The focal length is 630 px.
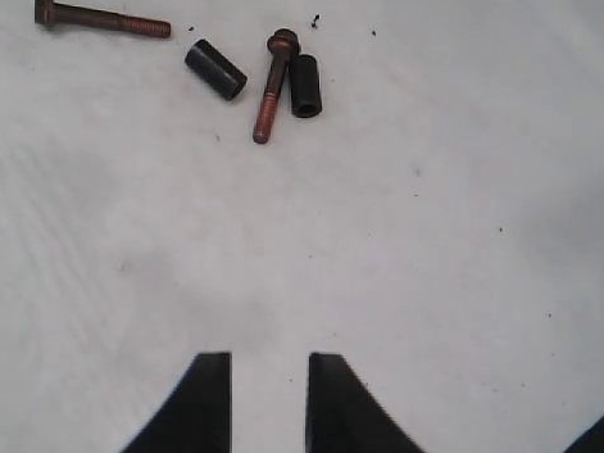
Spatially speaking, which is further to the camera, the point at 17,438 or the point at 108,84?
the point at 108,84

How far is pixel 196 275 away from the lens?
325mm

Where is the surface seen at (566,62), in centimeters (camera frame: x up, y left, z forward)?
(12.0, -19.3, 48.1)

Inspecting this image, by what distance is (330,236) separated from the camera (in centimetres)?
35.9

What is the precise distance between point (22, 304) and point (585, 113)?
0.390m

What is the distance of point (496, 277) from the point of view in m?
0.382

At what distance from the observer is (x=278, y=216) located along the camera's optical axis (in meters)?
0.355

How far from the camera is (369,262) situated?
360mm

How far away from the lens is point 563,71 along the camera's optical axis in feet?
1.562

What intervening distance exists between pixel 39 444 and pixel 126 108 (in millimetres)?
182

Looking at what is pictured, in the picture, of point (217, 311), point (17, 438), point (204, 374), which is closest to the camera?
point (204, 374)

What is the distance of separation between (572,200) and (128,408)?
1.006 ft

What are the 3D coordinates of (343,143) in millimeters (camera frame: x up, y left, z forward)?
(51, -25, 390)

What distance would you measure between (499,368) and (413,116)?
16.5 cm

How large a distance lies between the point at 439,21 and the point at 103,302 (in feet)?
1.015

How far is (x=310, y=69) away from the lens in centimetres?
38.5

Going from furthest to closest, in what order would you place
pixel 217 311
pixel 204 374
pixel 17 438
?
pixel 217 311
pixel 17 438
pixel 204 374

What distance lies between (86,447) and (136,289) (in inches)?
3.02

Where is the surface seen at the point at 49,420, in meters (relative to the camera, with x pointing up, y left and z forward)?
(-0.086, 0.112, 0.276)

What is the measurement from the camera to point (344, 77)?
412 millimetres

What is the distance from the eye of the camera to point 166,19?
38.8 centimetres

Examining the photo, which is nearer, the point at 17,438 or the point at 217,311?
the point at 17,438

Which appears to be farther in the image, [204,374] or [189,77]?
[189,77]
